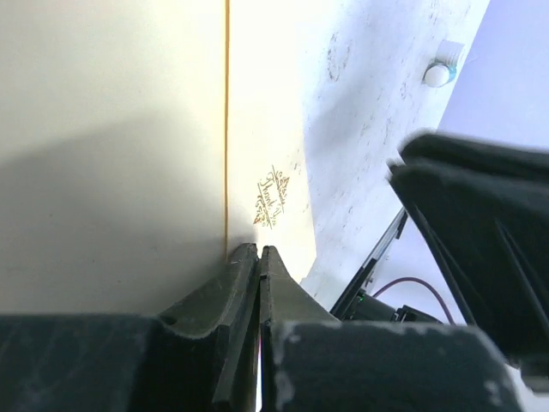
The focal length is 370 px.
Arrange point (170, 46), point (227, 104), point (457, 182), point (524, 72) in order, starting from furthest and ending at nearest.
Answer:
point (524, 72)
point (457, 182)
point (227, 104)
point (170, 46)

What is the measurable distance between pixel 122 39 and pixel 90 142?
0.065 feet

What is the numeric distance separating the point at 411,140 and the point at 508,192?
0.130 feet

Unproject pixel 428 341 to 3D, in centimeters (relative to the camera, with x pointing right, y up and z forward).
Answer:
(1.3, -1.2, 3.2)

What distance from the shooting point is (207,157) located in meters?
0.104

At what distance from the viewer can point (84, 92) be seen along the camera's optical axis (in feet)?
0.213

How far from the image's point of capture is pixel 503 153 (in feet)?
0.435

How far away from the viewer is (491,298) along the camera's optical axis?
139 mm

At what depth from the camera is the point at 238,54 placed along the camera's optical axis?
0.097 m

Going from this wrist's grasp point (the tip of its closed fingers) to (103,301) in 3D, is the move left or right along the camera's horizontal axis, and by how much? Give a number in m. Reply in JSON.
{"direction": "left", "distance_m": 0.037}

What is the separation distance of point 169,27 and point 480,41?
65.5cm

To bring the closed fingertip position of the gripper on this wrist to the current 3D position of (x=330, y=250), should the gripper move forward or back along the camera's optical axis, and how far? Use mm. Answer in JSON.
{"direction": "forward", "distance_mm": 148}

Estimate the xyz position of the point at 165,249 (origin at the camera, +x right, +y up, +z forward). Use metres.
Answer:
(-0.031, -0.012, 0.106)

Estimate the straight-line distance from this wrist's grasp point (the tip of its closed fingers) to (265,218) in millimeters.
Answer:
15

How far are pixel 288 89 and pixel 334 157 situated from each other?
8.2cm

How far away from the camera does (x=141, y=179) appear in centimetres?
8.6

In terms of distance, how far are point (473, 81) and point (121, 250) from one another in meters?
0.672

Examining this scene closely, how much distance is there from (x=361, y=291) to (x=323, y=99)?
1.449 feet

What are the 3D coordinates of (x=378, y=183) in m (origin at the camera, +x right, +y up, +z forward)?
(0.101, 0.022, 0.361)

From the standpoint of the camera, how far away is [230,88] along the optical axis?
0.327ft

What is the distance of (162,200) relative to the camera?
9.6 centimetres

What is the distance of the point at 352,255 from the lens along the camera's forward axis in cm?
40.7

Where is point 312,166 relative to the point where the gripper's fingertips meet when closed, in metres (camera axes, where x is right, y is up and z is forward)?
(0.025, 0.038, 0.033)

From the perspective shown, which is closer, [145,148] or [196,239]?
[145,148]

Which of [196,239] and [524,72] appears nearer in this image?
[196,239]

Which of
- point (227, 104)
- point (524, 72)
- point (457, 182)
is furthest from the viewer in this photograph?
point (524, 72)
